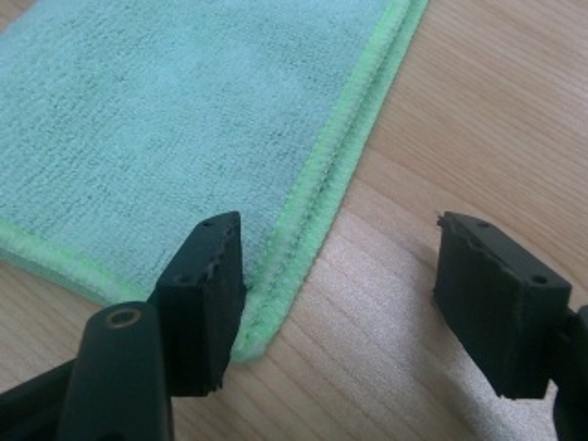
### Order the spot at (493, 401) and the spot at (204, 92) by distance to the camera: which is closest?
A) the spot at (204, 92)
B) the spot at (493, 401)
B

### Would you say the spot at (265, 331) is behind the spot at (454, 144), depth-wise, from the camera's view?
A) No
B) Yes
A

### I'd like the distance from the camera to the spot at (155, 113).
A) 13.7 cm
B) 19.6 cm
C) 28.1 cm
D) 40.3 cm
A

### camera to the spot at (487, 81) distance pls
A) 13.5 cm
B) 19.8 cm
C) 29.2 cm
A

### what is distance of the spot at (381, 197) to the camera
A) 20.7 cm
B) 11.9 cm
B

